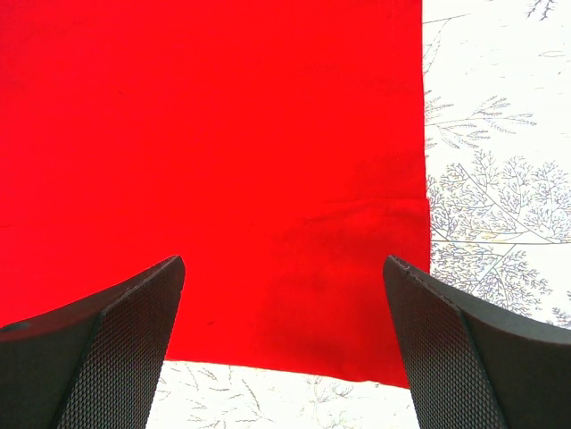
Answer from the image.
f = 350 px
The red cloth seen at (232, 161) is on the left or the right of the end effector?
Answer: left
